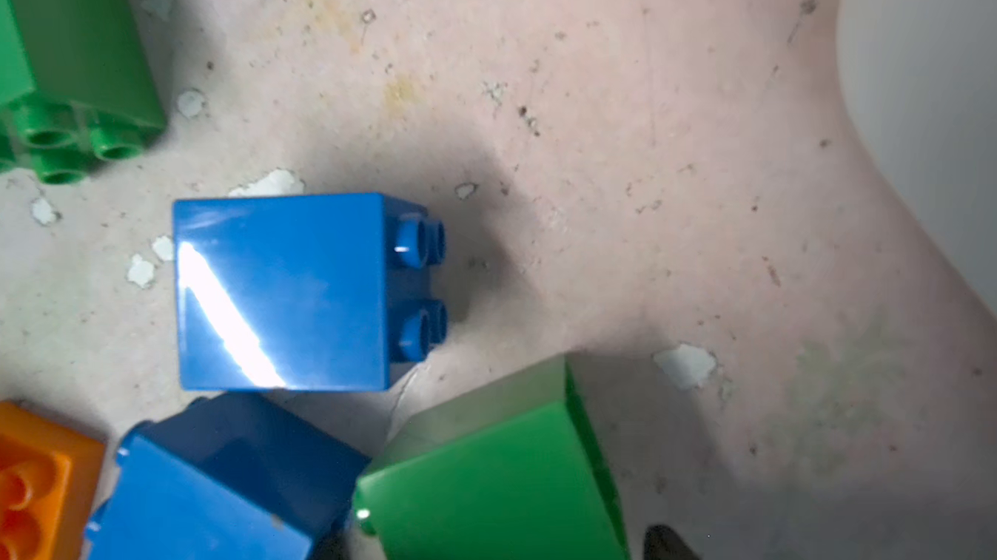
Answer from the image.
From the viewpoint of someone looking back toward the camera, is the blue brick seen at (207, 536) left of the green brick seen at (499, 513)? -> No.
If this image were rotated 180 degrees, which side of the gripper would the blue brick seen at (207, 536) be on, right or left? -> Right.
